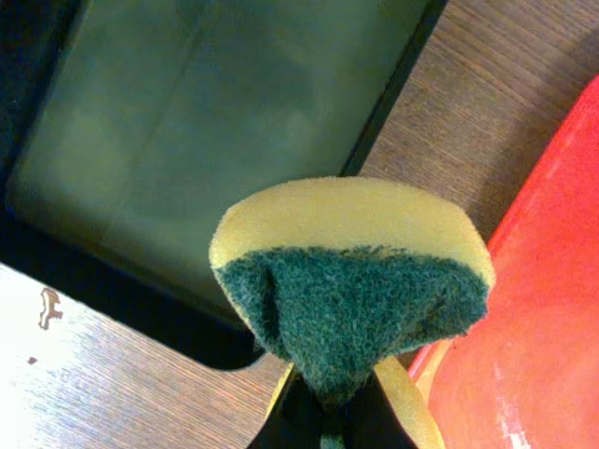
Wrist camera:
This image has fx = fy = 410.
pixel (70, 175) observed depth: 9.7 in.
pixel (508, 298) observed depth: 8.9 in.
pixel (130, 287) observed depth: 9.6 in.
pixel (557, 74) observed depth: 8.4 in.
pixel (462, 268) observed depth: 2.6 in.
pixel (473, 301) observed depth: 2.8 in.
